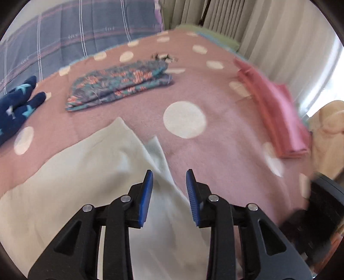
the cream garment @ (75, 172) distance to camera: 5 inches
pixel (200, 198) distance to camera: 3 inches
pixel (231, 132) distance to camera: 8 inches
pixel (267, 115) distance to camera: 9 inches
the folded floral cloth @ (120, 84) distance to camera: 9 inches
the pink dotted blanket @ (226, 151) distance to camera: 7 inches
